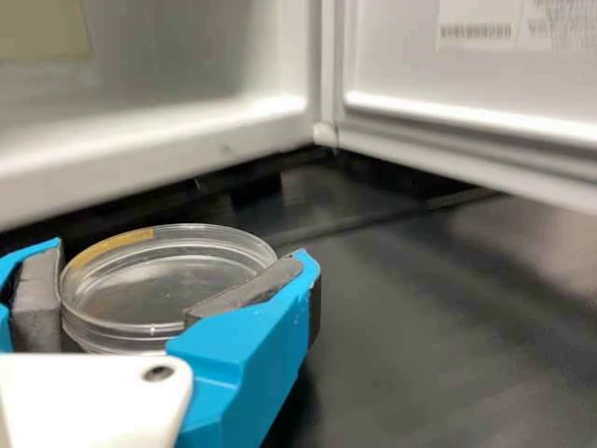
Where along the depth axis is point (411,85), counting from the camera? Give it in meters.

Approximately 0.315 meters.

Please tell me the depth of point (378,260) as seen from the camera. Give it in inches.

Its depth is about 10.7 inches.

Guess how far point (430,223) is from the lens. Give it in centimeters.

The camera is 32.1 centimeters from point (430,223).

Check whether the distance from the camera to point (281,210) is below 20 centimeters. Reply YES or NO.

NO

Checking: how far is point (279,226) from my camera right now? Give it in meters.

That's 0.326 meters.

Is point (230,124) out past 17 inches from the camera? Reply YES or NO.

NO

